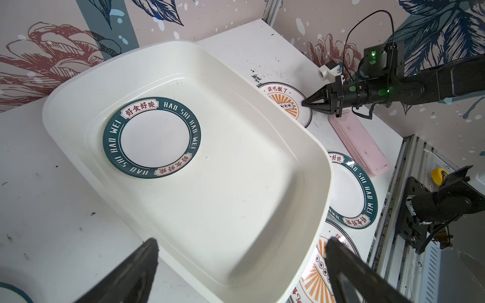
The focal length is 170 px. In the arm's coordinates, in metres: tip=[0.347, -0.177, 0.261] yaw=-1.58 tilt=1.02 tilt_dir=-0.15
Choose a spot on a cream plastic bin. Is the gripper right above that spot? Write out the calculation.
Cream plastic bin: at (233, 216)
Going straight down, the gripper lands at: (207, 254)
Gap right in the picture ≈ 0.044 m
Gap up in the picture ≈ 0.061 m
Picture right, in the arm's axes = (cos(yaw), sin(yaw)) = (cos(-1.58), sin(-1.58)) = (-0.009, -1.000)
Picture up, in the arm's axes = (-sin(yaw), cos(yaw)) = (1.000, -0.009)
Move = gap right * picture right + gap up * picture up = 0.044 * (-0.009, -1.000) + 0.061 * (1.000, -0.009) = (0.061, -0.045) m
Target = tip + move = (0.347, -0.177) + (0.061, -0.045) = (0.408, -0.222) m
Length of the move = sqrt(0.061^2 + (-0.045)^2) = 0.076 m
Lined up (within 0.02 m)? 0.076 >= 0.02, so no
